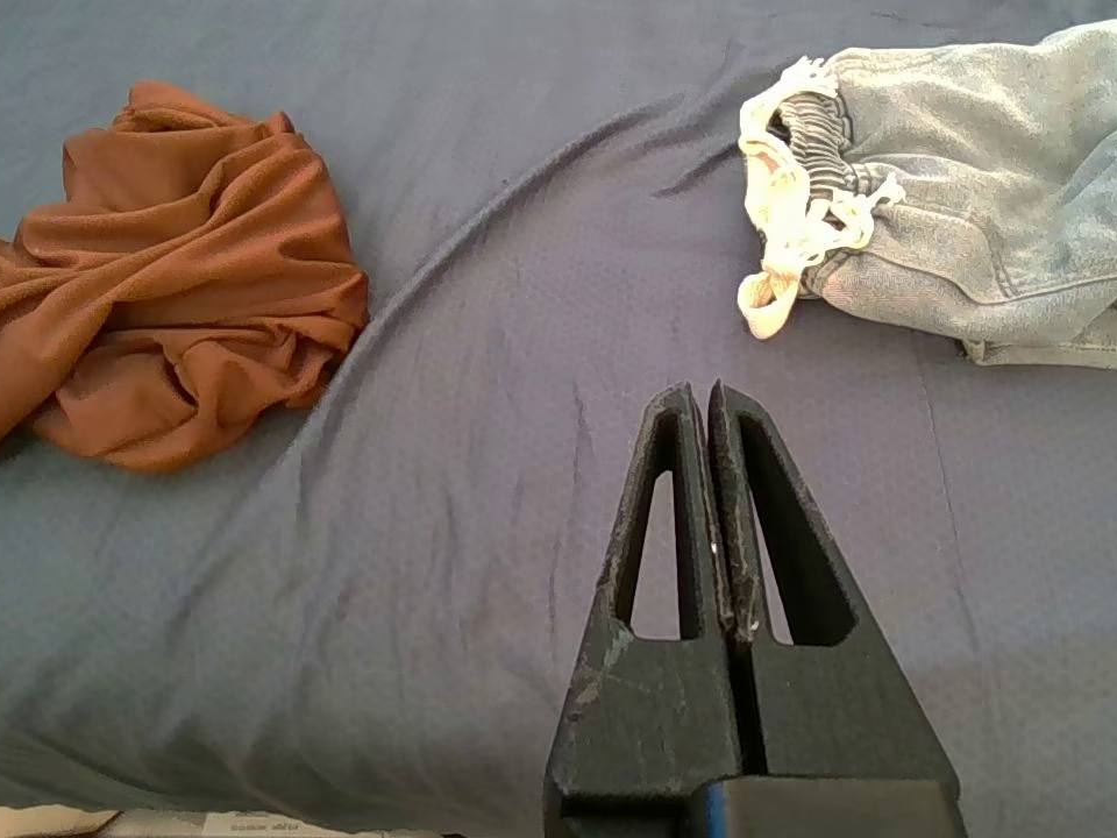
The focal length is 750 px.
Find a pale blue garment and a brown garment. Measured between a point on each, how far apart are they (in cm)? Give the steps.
Pale blue garment: pixel (1033, 198), depth ≈ 35.5 cm
Brown garment: pixel (143, 272), depth ≈ 38.2 cm
Offset across the image ≈ 44.8 cm
Depth offset = 38.2 - 35.5 = 2.7 cm
Straight-line distance = sqrt(offset across the image^2 + depth offset^2) = sqrt(44.8^2 + 2.7^2) = 44.9 cm
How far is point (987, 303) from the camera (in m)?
0.343
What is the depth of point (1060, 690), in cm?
30.0
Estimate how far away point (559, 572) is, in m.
0.357
